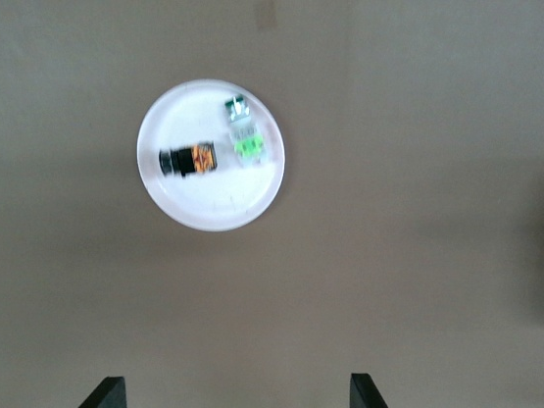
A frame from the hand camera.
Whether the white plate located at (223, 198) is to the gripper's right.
nope
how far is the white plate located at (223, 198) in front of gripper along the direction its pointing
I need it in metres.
~0.353 metres
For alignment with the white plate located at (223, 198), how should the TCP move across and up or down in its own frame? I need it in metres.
left by 0.045 metres / up by 0.086 metres
